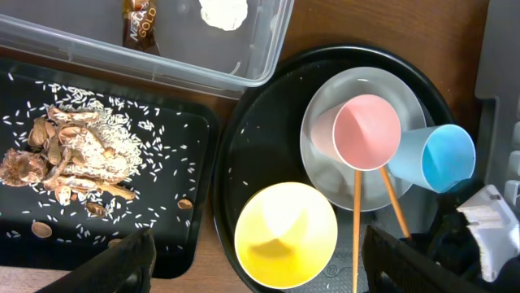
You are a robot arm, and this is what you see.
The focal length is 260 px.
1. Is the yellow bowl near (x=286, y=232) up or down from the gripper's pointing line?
down
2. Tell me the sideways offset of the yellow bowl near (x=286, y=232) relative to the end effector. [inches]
1.3 to the right
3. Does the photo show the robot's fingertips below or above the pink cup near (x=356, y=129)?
Below.
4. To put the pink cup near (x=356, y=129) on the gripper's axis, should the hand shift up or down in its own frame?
down
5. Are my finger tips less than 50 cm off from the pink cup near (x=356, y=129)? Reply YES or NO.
YES.
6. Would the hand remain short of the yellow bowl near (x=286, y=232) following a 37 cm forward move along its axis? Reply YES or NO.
NO.
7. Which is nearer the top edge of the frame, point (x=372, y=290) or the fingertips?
The fingertips.
